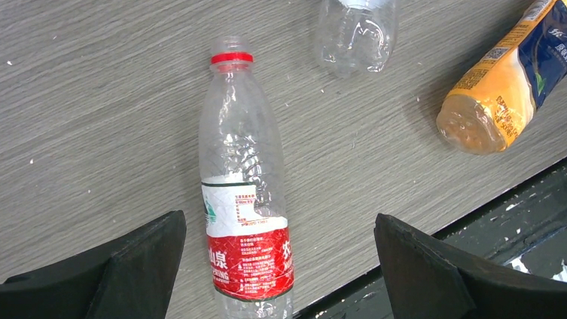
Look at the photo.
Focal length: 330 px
How far must the arm move sideways so the gripper is aligned with the red label? A rough figure will do. Use a full sentence.
In the left-right direction, the red label is displaced from the claw by 0.02 m to the left.

How far off is the red label from whoever took this picture? A rough figure will do. Use a full sentence.
The scene depth at the red label is 0.22 m.

